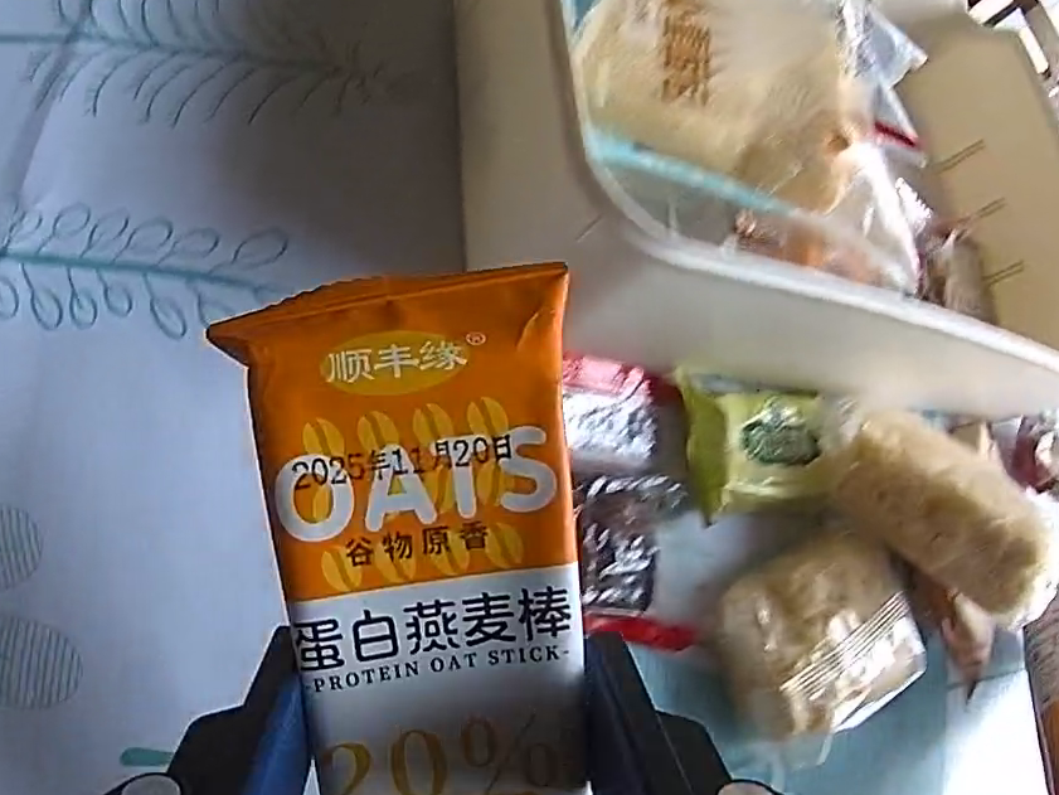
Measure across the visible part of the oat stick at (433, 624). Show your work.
Real size ≈ 4.0 cm
Edge pixels: (294, 649), (580, 598)
Size in the image = √((580 − 294)² + (649 − 598)²) = 291 px
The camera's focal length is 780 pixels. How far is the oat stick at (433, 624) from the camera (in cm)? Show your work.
Depth = focal length × real size / size in the image = 780 × 4.0 / 291 = 10.7 cm
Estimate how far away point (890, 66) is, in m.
0.288
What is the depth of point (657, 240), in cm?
14.9
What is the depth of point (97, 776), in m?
0.167
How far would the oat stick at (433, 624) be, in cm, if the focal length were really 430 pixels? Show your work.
Depth = focal length × real size / size in the image = 430 × 4.0 / 291 = 5.9 cm
